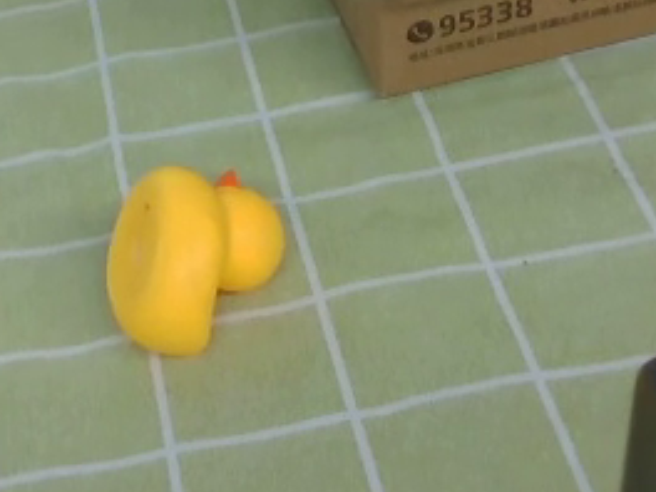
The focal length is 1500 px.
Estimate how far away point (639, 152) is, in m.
0.435
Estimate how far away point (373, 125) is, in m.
0.461
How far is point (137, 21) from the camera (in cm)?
52.7
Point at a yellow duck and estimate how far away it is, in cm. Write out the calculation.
Location: (192, 239)
Edges: (117, 321), (245, 188)
Size in the image = √((245 - 117)² + (321 - 188)²) = 185 px
Actual size ≈ 5.1 cm
Distance from the camera = focal length × actual size / size in the image = 1500 × 5.1 / 185 = 41.4 cm
